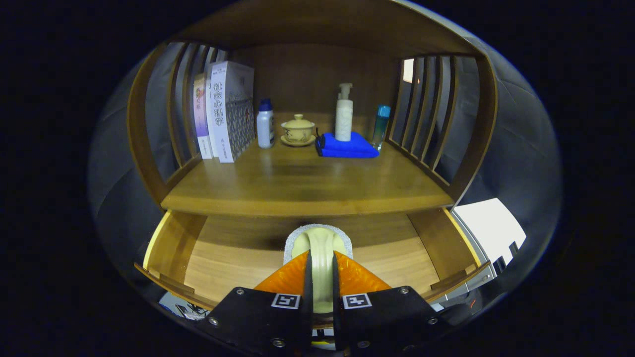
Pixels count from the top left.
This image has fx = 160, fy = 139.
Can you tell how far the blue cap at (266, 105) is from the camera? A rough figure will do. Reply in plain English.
The camera is 304 mm from the blue cap at (266, 105).
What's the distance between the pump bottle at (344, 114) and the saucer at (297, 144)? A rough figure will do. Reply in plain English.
About 148 mm, straight-line.
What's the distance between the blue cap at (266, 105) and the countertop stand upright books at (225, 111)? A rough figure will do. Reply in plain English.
~102 mm
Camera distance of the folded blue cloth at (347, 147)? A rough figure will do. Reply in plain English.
That's 358 mm.
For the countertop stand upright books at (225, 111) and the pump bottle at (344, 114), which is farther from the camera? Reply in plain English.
Probably the pump bottle.
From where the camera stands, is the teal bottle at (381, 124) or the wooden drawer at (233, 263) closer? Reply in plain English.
It's the wooden drawer.
